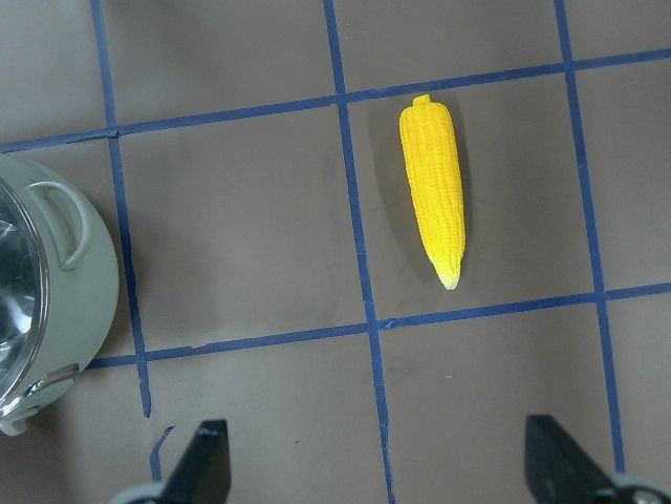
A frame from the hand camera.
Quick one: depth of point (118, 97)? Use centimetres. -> 50.7 centimetres
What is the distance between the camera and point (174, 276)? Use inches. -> 20.0 inches
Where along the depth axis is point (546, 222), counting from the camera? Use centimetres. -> 50.0 centimetres
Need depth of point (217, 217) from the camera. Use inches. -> 19.9 inches
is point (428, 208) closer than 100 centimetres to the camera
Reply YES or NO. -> YES
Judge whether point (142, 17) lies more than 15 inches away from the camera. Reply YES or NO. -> YES
